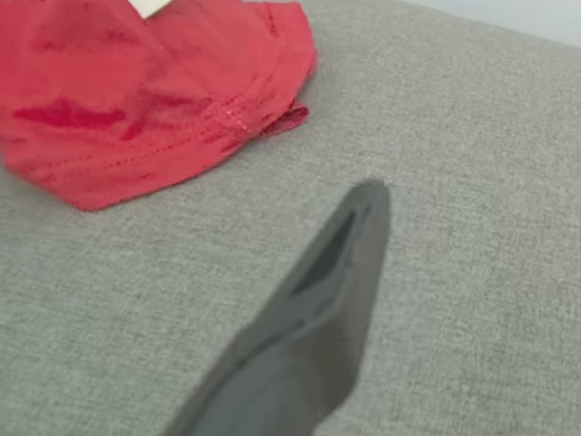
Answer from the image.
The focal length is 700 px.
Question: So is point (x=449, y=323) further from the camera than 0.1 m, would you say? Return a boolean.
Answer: true

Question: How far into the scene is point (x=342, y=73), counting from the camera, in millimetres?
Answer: Point (x=342, y=73) sits about 359 mm away.

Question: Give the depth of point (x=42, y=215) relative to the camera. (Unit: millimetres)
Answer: The depth is 281 mm.

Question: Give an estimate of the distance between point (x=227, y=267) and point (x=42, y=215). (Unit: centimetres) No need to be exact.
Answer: Close to 7 cm.

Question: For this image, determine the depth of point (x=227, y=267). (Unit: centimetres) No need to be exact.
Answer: I'd estimate 26 cm.

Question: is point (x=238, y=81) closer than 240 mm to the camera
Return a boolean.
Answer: false

